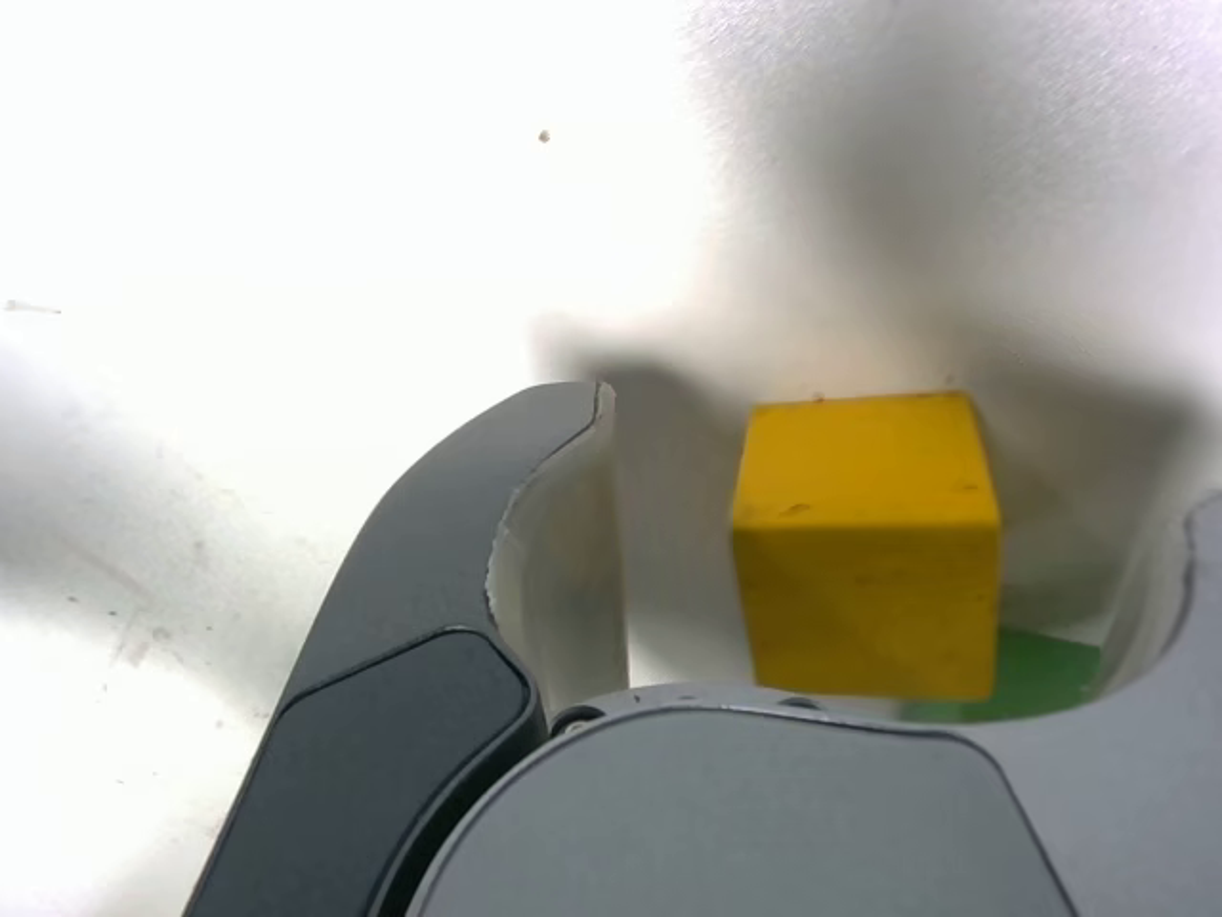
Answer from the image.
**Question:** Tell me if the yellow cube near (x=869, y=545) is wider than 7 centimetres.
**Answer:** Nope

**Question:** Is the yellow cube near (x=869, y=545) farther from the camera than the green cube near (x=1022, y=669), or is it the other way around?
**Answer:** The green cube

